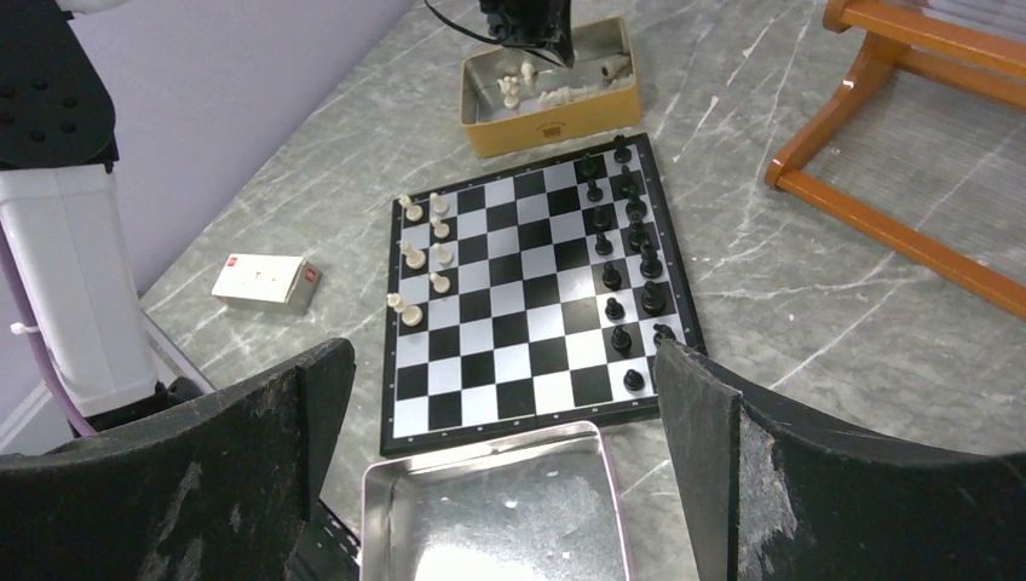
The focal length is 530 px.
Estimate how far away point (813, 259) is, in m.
0.436
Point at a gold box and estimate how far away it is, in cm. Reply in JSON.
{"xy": [503, 130], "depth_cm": 55.8}
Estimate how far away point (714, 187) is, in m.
0.495
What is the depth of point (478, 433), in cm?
43.4
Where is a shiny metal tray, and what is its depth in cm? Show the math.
Location: (496, 511)
Edges: (363, 501), (616, 501)
Size in the image = 616 - 363 = 253 px
Real size ~ 19.6 cm
Depth = focal length * real size / size in the image = 530 * 19.6 / 253 = 41.1 cm
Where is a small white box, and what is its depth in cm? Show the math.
Location: (265, 283)
Edges: (263, 310), (269, 255)
Size in the image = sqrt((269 - 263)**2 + (310 - 255)**2) = 55 px
Real size ~ 6.0 cm
Depth = focal length * real size / size in the image = 530 * 6.0 / 55 = 57.8 cm
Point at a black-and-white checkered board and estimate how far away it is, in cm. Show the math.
Location: (507, 366)
Edges: (386, 343), (682, 265)
Size in the image = sqrt((682 - 386)**2 + (343 - 265)**2) = 306 px
Real size ~ 28.1 cm
Depth = focal length * real size / size in the image = 530 * 28.1 / 306 = 48.7 cm
